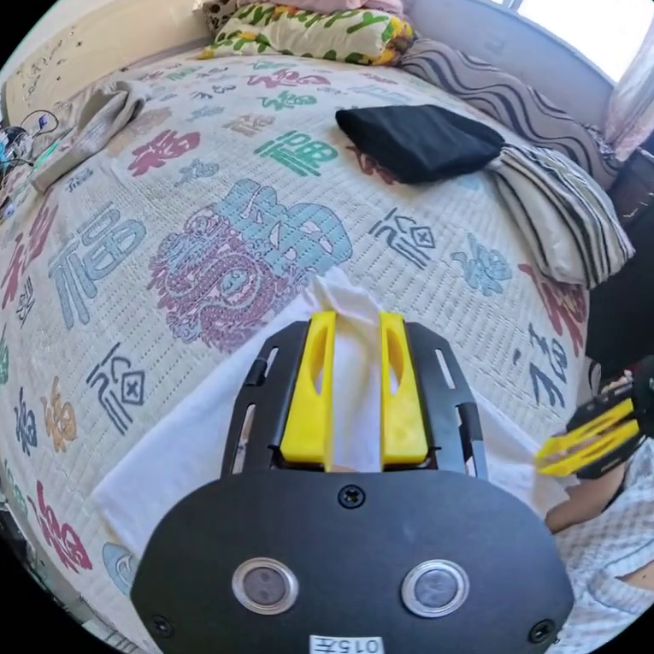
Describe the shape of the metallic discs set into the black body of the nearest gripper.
They are round.
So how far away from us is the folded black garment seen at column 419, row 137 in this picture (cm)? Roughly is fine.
Around 28 cm.
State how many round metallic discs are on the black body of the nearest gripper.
Two
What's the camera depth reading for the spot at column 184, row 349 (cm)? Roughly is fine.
Around 19 cm.
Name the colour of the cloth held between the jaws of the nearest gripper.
White
